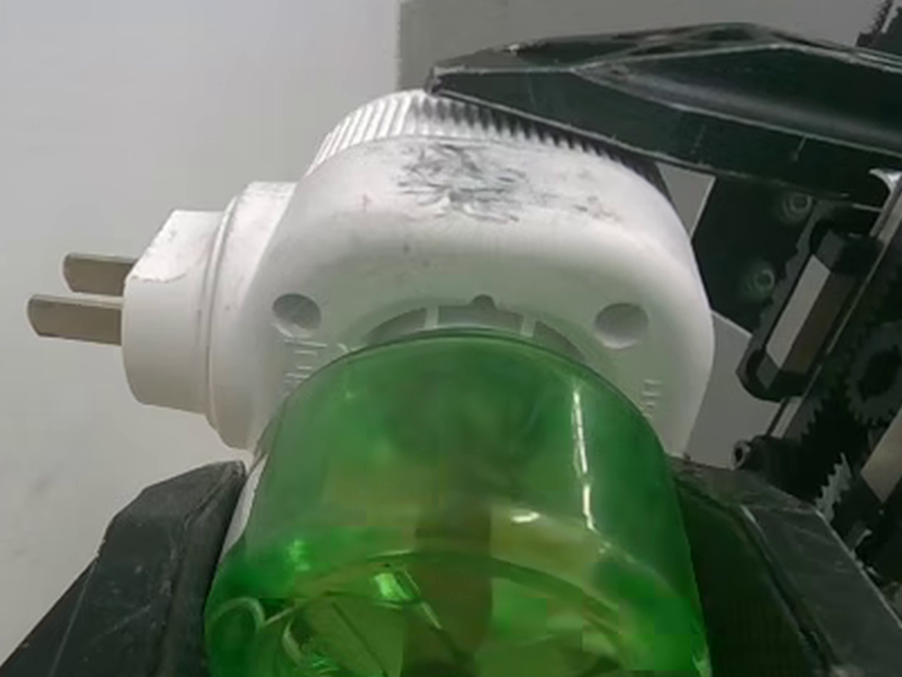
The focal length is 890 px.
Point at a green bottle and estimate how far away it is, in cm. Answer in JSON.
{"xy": [453, 615], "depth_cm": 7.1}
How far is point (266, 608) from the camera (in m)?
0.071
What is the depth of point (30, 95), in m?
0.218
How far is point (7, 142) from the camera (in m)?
0.211
